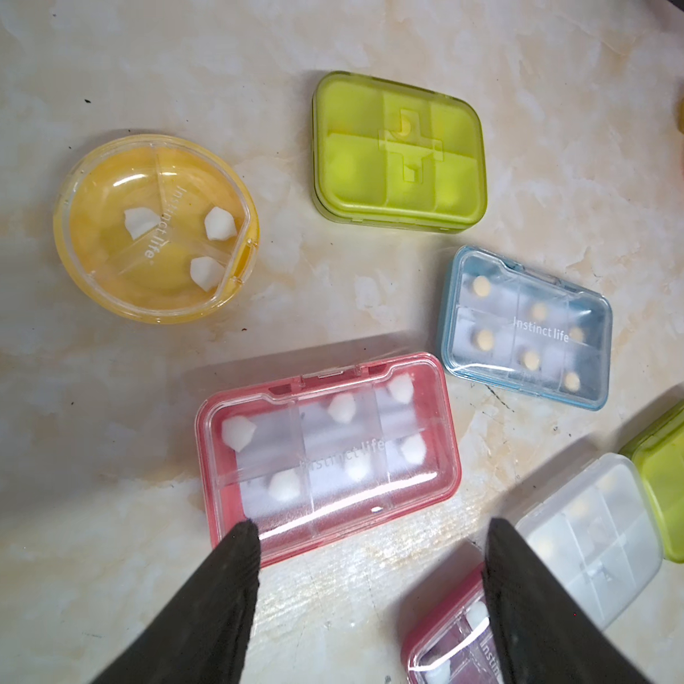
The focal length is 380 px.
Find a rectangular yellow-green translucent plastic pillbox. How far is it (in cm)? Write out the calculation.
Location: (399, 143)
Edges: (392, 226), (406, 85)
Apparent span = √((406 − 392)² + (226 − 85)²) = 142 px
True span ≈ 7.3 cm
Distance = focal length × true span / apparent span = 380 × 7.3 / 142 = 19.5 cm
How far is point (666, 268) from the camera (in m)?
0.293
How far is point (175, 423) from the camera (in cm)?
16.5
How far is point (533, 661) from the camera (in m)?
0.072
